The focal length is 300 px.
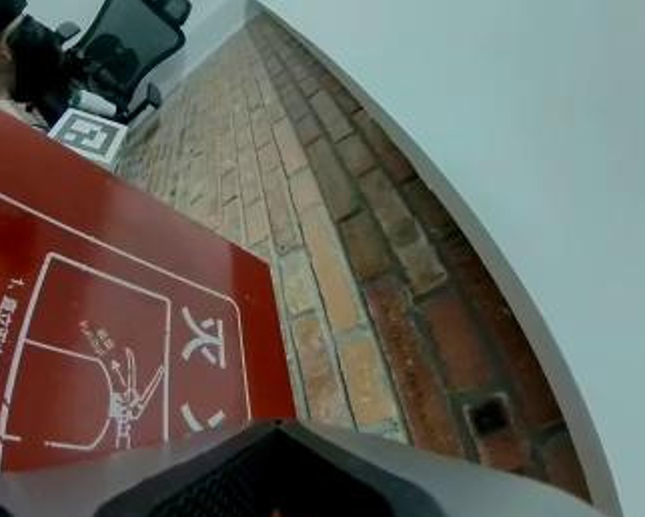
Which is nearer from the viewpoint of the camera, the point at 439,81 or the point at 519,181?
the point at 519,181

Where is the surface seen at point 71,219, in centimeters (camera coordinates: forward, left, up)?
(8.9, 9.2, 1.6)

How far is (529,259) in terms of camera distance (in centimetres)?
19.0

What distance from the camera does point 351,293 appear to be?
415 millimetres

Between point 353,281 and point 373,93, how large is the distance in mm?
249

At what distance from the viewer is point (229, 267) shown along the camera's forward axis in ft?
0.510

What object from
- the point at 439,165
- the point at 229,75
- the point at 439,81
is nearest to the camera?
the point at 439,165

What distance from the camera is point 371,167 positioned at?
50.8 cm

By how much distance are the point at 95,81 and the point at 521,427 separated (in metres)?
2.147

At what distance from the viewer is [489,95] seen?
0.266 metres

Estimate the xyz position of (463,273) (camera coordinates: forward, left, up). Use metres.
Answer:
(0.352, -0.169, -0.017)

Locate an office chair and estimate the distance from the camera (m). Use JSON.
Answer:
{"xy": [127, 25], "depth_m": 1.240}

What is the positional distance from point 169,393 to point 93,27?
2062 mm

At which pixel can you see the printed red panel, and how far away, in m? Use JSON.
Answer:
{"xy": [27, 325], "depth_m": 0.060}

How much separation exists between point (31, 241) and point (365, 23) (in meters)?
0.599

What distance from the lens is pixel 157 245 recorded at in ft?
0.394

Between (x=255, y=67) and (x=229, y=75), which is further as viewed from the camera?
(x=229, y=75)

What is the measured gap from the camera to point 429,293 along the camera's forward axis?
36.1 cm

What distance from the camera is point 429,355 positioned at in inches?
12.90
